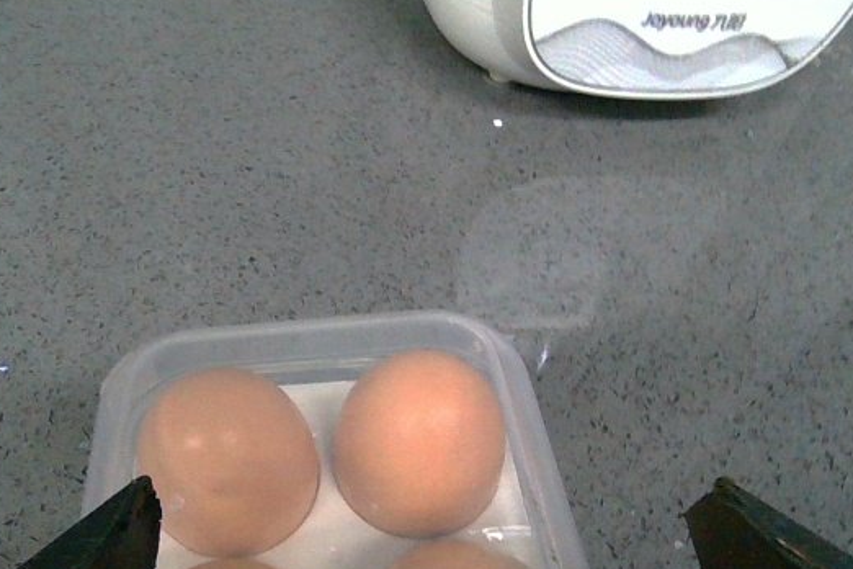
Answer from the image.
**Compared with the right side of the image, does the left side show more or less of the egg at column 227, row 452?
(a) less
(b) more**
(b)

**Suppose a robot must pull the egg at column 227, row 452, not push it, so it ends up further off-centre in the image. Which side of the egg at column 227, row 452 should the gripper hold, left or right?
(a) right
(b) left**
(b)

